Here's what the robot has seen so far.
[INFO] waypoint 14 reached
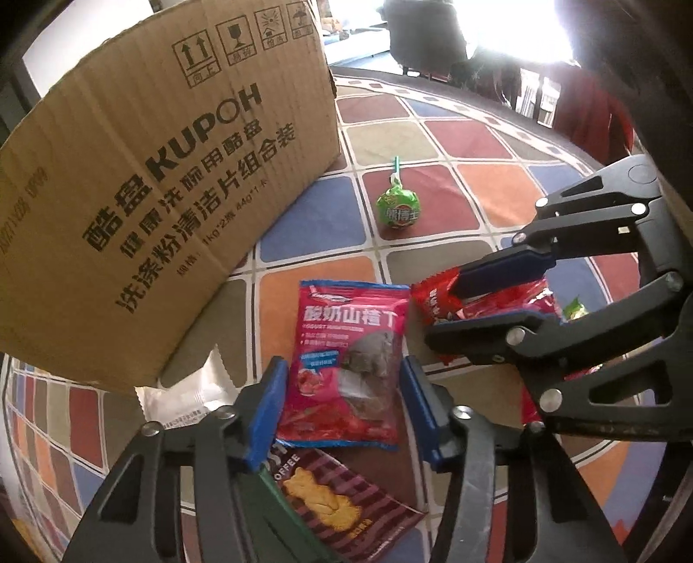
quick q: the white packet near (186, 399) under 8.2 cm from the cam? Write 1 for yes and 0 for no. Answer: 0
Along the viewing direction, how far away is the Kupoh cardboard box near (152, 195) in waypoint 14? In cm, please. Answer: Close to 8.4 cm.
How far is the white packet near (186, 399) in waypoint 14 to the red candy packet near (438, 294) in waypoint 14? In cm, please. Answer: Around 13.0 cm, point to point.
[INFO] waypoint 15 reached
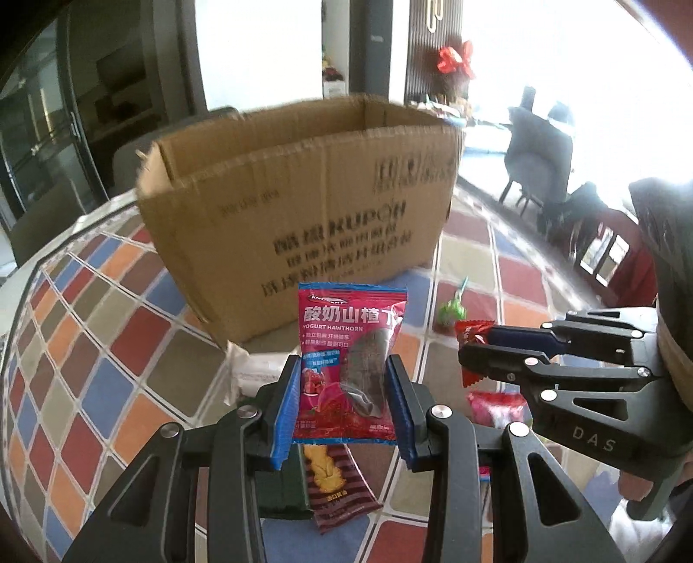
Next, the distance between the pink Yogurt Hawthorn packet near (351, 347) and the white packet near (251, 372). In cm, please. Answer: Somewhere around 9.1 cm.
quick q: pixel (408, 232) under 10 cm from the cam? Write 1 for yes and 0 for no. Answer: 0
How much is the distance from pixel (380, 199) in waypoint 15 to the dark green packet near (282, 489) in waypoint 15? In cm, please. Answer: They're about 20.2 cm apart.
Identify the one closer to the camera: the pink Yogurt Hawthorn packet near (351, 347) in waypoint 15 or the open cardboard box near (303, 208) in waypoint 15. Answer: The pink Yogurt Hawthorn packet is the nearer one.
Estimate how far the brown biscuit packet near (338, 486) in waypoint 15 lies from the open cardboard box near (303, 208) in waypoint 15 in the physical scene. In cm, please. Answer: It's about 17.5 cm.
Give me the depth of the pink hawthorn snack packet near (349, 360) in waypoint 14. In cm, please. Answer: 11.1 cm or so.
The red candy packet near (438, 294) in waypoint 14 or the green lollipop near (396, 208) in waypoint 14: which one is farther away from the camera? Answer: The green lollipop sits farther back.
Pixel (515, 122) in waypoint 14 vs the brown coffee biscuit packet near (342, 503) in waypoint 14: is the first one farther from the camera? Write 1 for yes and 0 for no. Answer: 1
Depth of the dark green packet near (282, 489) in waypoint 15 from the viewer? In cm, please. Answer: The dark green packet near (282, 489) in waypoint 15 sits about 13.1 cm away.
